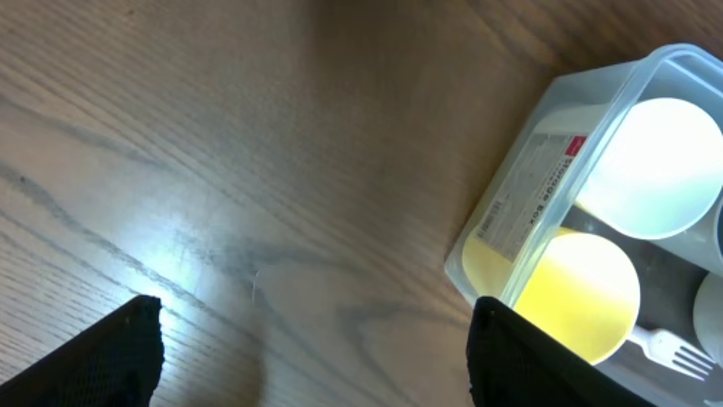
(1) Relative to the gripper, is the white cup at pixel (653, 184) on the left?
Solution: No.
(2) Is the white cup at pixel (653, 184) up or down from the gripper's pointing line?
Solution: Down.
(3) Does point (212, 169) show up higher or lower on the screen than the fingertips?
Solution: Higher.
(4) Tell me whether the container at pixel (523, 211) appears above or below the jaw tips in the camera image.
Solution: Above.
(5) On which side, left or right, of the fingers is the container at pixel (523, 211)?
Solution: Right.
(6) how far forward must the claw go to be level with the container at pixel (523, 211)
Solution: ~15.1 centimeters.
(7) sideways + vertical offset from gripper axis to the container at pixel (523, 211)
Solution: Right 12.1 centimeters / down 7.0 centimeters.
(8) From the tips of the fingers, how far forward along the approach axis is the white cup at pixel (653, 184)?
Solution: ~14.3 centimeters.
